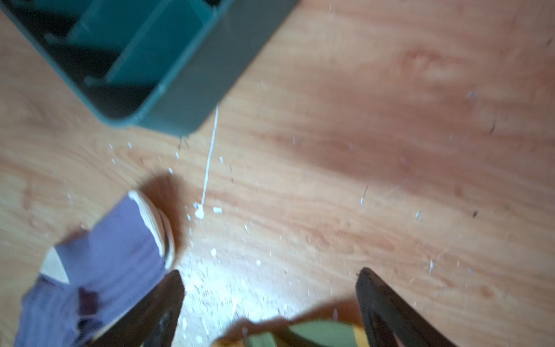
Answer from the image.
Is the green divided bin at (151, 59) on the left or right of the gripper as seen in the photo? Left.
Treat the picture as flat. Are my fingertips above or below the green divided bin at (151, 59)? Below.
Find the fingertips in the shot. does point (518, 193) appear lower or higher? Higher.
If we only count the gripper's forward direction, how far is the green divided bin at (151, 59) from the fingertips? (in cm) Approx. 14.6 cm.
